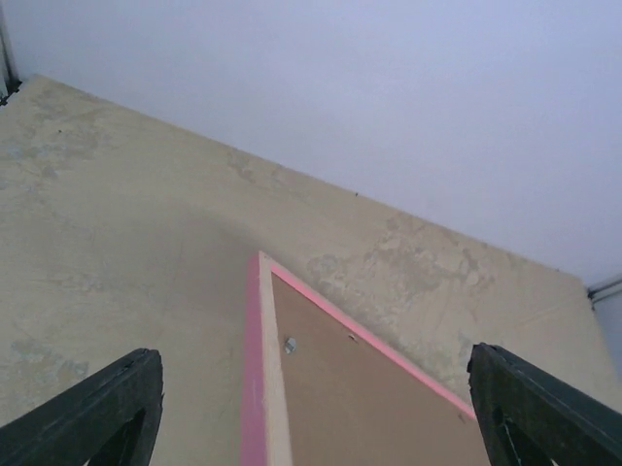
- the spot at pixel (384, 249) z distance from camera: 640 mm
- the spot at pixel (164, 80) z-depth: 530 mm
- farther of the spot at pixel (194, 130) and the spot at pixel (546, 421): the spot at pixel (194, 130)
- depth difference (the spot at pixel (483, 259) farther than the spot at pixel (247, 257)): 214 mm
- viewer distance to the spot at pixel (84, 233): 449 mm
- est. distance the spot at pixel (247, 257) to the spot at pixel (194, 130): 231 mm
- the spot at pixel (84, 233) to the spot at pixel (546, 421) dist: 497 mm
